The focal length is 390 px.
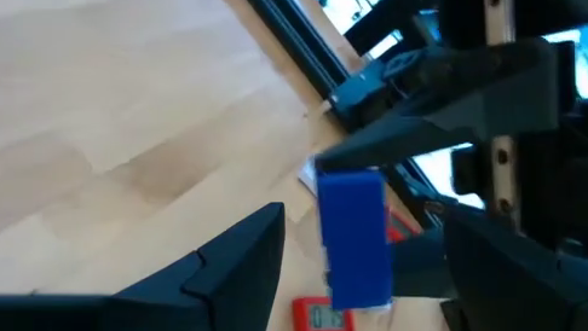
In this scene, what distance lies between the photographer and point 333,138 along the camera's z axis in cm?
52.0

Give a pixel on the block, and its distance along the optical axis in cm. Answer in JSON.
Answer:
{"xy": [353, 238], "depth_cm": 10.8}

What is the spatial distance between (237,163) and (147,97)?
0.337 ft

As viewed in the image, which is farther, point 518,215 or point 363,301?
point 518,215

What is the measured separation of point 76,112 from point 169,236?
0.119 meters

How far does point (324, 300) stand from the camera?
371 mm

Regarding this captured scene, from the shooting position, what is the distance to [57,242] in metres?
0.267

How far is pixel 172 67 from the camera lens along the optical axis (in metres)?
0.397

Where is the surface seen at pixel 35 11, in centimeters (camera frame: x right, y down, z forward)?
(-20.8, -12.5, 32.8)

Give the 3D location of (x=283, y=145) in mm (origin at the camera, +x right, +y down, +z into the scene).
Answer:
(-11, -23, 451)

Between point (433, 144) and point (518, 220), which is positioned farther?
point (518, 220)

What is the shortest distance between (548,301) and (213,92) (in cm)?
39.1

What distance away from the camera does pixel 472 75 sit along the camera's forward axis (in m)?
0.139

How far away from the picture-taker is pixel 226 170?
0.383m

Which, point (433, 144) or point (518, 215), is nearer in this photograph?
point (433, 144)

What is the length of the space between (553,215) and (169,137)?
30.4 centimetres

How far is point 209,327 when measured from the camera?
61 mm

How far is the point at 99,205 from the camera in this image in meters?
0.294
